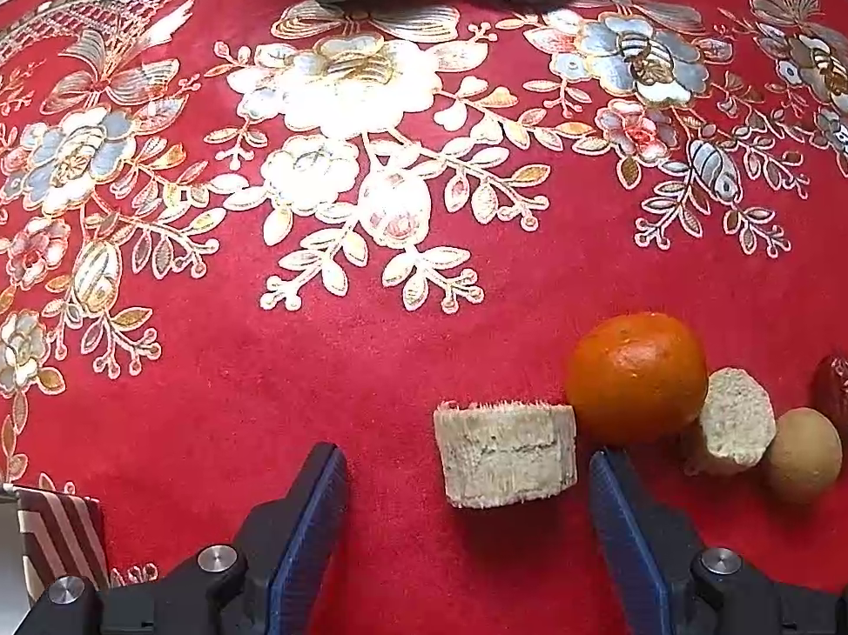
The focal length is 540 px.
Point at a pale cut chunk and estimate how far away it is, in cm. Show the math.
Pixel: (503, 452)
Opposite edges: (440, 457), (576, 453)
Apparent size = √((576 − 440)² + (457 − 453)²) = 136 px
Real size ≈ 2.8 cm
Distance = focal length × real size / apparent size = 540 × 2.8 / 136 = 11.1 cm
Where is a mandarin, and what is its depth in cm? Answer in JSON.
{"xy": [635, 375], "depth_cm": 11.1}
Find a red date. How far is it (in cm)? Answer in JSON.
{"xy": [843, 396], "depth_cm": 12.6}
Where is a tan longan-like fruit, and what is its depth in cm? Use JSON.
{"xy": [804, 457], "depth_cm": 11.5}
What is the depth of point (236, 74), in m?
0.163
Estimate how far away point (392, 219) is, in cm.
14.8
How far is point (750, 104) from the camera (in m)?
0.177
